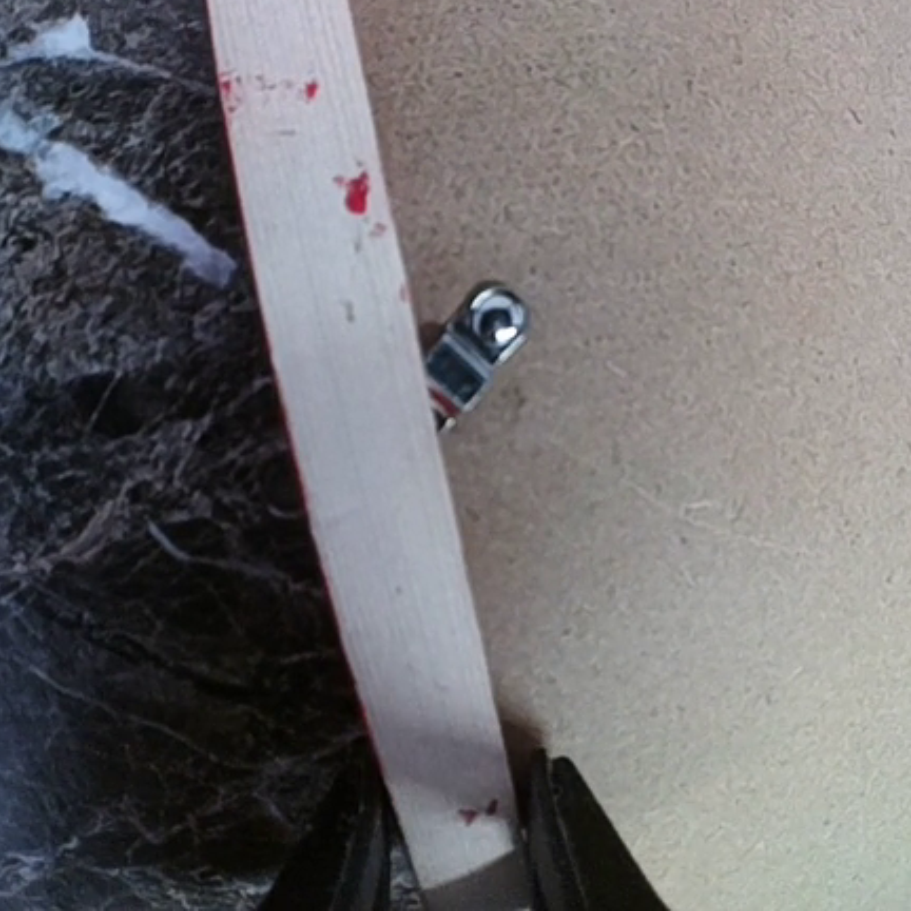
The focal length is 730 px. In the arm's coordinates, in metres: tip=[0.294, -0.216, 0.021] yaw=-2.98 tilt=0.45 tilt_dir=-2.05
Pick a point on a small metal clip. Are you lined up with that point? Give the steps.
Small metal clip: pixel (486, 332)
Going straight down, the gripper lands at: (458, 791)
Gap right in the image ≈ 0.004 m
Gap up in the image ≈ 0.063 m
Image right, in the arm's axes = (cos(yaw), sin(yaw)) = (cos(-2.98), sin(-2.98)) = (-0.987, -0.161)
Image up, in the arm's axes = (-sin(yaw), cos(yaw)) = (0.161, -0.987)
Move = gap right · image right + gap up · image up = 0.004 · (-0.987, -0.161) + 0.063 · (0.161, -0.987) = (0.006, -0.063) m
Target = tip + move = (0.294, -0.216) + (0.006, -0.063) = (0.300, -0.279) m
Distance to move = √(0.006² + (-0.063)²) = 0.063 m
Lined up (within 0.02 m)? 0.063 ≥ 0.02, so no
